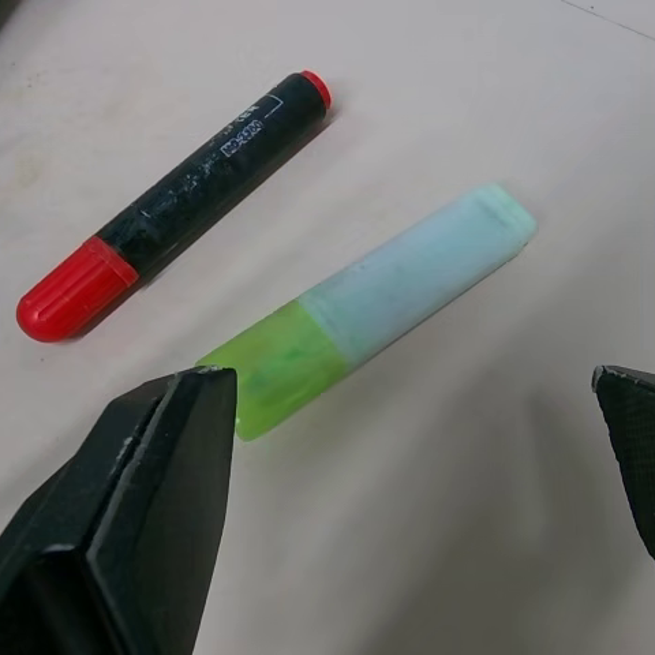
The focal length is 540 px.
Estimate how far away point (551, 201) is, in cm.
17.0
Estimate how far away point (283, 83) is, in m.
0.169
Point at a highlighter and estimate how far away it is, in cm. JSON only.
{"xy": [299, 351], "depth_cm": 13.0}
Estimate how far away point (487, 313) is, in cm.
15.3
